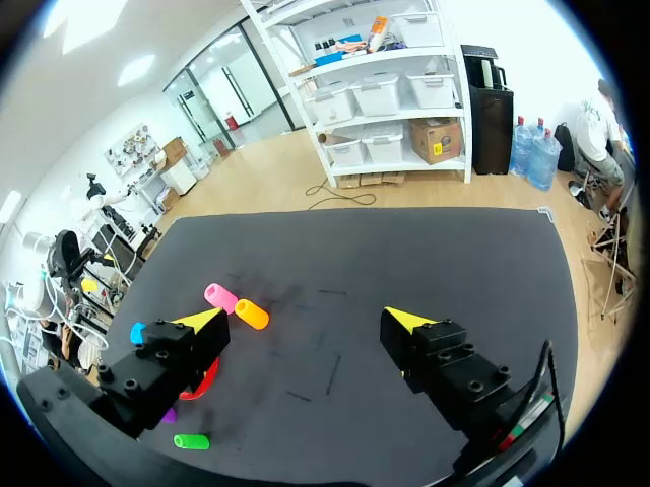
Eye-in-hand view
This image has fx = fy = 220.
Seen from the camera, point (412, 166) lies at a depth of 132.7 centimeters.
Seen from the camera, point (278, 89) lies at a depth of 294.5 centimeters.
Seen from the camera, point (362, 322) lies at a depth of 26.7 centimeters.
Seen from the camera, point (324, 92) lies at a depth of 114.7 centimeters.
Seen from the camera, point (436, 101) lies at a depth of 93.1 centimeters.
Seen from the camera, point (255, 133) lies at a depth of 372.8 centimeters.
